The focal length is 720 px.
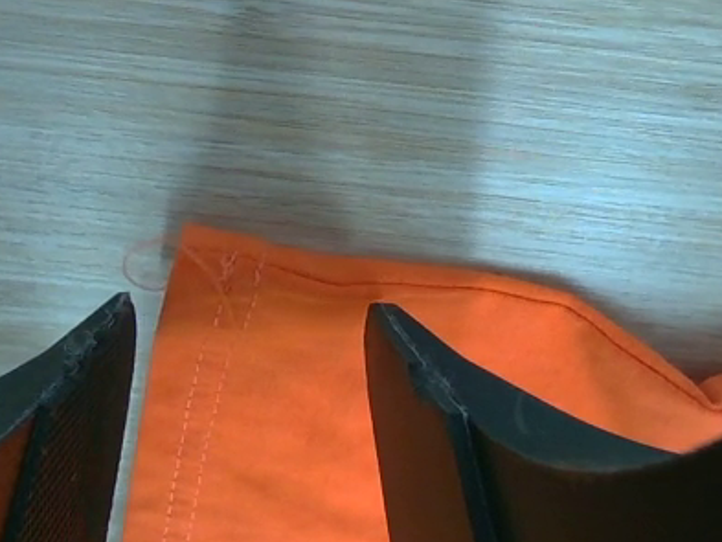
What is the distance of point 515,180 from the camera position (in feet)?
0.518

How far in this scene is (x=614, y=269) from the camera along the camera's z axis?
0.551 ft

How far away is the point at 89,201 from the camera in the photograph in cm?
15.3

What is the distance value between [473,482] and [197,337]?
10.2 cm

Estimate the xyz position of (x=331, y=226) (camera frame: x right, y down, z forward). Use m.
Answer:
(-0.007, -0.010, 0.159)

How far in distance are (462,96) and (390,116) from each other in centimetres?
1.5

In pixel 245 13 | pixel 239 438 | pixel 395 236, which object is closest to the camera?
pixel 245 13

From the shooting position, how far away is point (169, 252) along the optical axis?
16.0 cm

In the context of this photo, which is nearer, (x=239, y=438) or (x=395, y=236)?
(x=395, y=236)

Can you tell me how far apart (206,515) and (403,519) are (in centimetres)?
9.4

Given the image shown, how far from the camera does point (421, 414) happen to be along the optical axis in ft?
0.326

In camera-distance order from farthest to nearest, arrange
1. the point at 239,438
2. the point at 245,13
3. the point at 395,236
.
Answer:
the point at 239,438, the point at 395,236, the point at 245,13

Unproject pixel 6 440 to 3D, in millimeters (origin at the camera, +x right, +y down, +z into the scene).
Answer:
(-38, 18, 74)

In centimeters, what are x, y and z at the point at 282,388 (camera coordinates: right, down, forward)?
(-1.9, 2.8, 17.6)

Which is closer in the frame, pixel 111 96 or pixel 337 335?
pixel 111 96

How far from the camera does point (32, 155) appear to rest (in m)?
0.148

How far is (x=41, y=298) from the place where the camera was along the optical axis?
0.163 m

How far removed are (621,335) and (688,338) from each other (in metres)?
0.016

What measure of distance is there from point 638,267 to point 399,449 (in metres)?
0.082

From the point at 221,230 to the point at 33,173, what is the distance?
43mm

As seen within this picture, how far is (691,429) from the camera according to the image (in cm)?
18.2

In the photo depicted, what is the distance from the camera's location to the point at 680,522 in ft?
0.159
